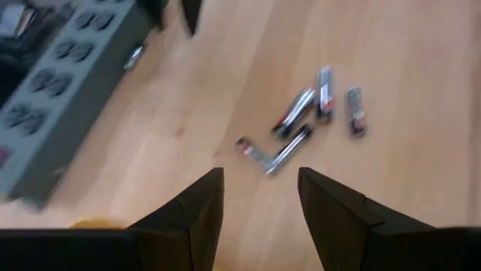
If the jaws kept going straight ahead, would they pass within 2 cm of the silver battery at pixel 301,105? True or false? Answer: False.
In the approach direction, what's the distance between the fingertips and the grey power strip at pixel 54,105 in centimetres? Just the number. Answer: 17.2
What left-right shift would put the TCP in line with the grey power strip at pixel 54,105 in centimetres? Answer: left 22.4
